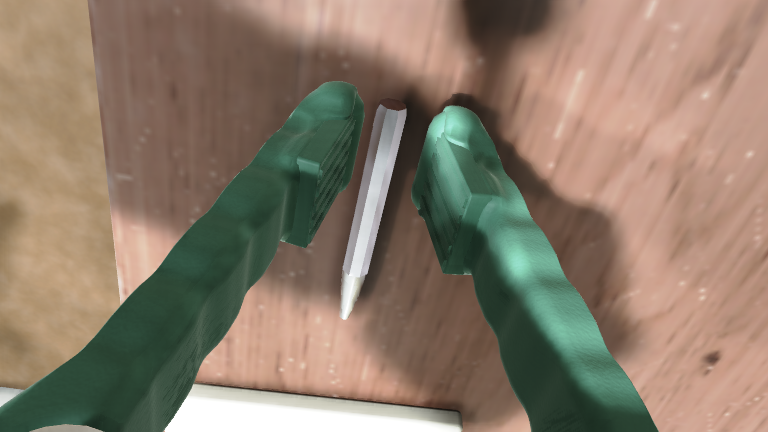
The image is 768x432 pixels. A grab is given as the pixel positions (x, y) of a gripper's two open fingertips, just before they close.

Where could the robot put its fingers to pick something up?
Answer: [[322, 209], [409, 225]]

